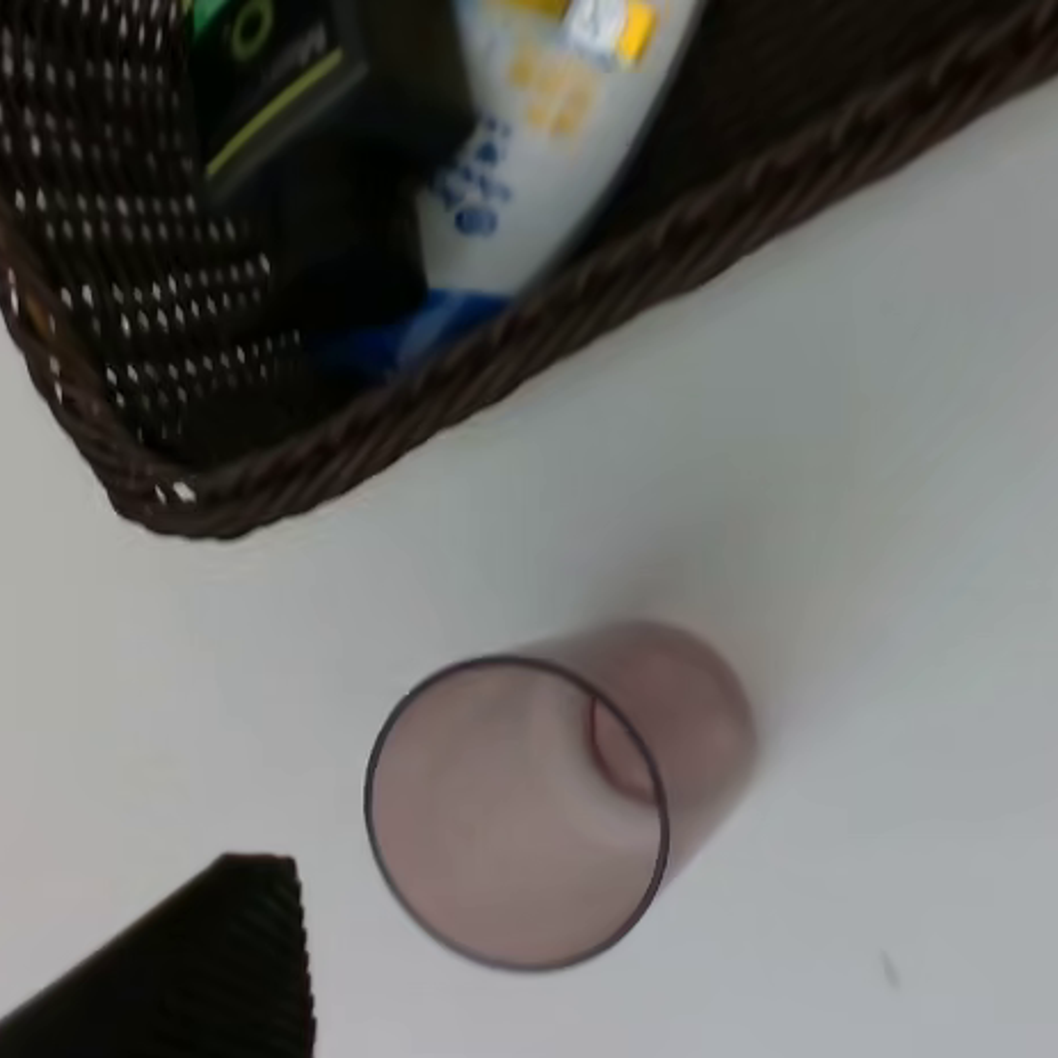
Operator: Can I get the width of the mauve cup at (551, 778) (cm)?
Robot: 6.5 cm
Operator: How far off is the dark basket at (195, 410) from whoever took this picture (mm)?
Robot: 336 mm
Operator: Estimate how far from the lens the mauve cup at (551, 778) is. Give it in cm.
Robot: 38.3 cm
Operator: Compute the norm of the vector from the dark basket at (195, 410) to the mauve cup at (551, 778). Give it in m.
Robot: 0.134 m
